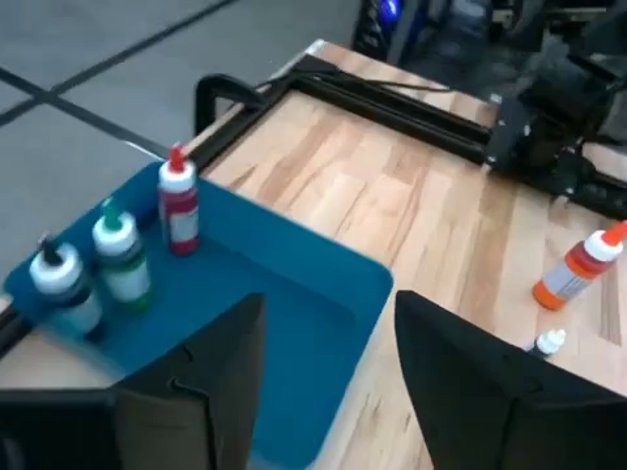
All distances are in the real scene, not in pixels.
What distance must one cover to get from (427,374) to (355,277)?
30.9 cm

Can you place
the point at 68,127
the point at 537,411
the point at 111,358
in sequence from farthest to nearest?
the point at 68,127, the point at 111,358, the point at 537,411

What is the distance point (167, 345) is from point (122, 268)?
8.5 cm

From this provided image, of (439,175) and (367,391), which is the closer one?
(367,391)

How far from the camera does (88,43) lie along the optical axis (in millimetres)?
2272

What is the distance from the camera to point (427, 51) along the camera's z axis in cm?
263.7

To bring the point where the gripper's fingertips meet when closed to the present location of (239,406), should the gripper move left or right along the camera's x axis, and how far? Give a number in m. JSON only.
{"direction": "left", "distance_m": 0.019}

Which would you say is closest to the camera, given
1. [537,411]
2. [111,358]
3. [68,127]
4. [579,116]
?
[537,411]

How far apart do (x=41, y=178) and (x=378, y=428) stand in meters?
1.670

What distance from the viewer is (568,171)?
0.583m

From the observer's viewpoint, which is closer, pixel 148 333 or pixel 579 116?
pixel 148 333

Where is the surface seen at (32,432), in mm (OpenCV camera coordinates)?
(-24, 17, 34)

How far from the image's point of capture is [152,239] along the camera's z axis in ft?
1.401

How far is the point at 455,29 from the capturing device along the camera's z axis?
293.3 centimetres

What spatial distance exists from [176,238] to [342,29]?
2.979m

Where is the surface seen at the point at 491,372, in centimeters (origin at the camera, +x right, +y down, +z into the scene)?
(2.7, 2.1, 6.5)

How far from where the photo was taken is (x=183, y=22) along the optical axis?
2627mm

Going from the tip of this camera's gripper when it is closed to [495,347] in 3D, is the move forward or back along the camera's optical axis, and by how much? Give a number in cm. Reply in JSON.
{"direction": "back", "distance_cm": 3.6}

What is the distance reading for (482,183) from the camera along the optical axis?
599 mm

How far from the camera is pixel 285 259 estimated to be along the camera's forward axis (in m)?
0.417

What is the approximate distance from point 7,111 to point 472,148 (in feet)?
6.527

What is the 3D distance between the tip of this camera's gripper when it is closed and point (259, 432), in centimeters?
26.1

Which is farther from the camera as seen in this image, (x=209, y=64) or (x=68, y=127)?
(x=209, y=64)

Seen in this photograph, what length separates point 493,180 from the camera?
1.993ft

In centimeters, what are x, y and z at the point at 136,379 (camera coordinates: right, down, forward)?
(-2.7, 2.2, 6.2)

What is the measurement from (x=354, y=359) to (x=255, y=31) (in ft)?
9.071

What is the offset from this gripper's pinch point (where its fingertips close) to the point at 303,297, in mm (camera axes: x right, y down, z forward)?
(-15, 41, 308)
